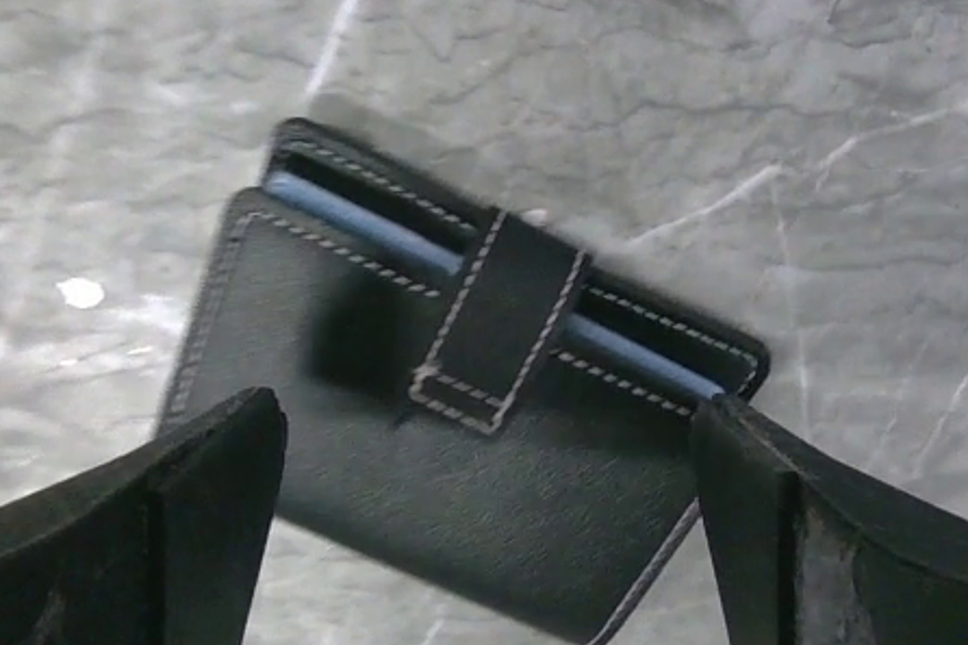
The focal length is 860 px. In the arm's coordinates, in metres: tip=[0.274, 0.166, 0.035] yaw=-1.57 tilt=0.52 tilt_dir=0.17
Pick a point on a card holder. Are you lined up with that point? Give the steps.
Card holder: pixel (487, 394)
Going straight down, the gripper lands at: (517, 338)
Gap right in the picture: about -0.007 m
Gap up in the picture: about -0.013 m
Picture right, in the arm's axes = (cos(yaw), sin(yaw)) = (cos(-1.57), sin(-1.57)) = (0.001, -1.000)
Picture up, in the arm's axes = (-sin(yaw), cos(yaw)) = (1.000, 0.001)
Move = gap right * picture right + gap up * picture up = -0.007 * (0.001, -1.000) + (-0.013) * (1.000, 0.001) = (-0.013, 0.007) m
Target = tip + move = (0.274, 0.166) + (-0.013, 0.007) = (0.261, 0.173) m
Length of the move = sqrt((-0.013)^2 + 0.007^2) = 0.015 m
Lined up (within 0.02 m)? 0.015 < 0.02, so yes
